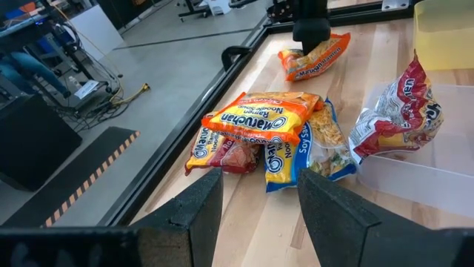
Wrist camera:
(1) In a straight line, how far is the orange-yellow Maruchan packet located at (262, 119) from the fingertips? (Unit: centimetres) Number only.
Solution: 20.8
(2) In a straight line, how far is the orange maruchan noodle packet located at (305, 67) from the fingertips? (Unit: centimetres) Number only.
Solution: 38.2
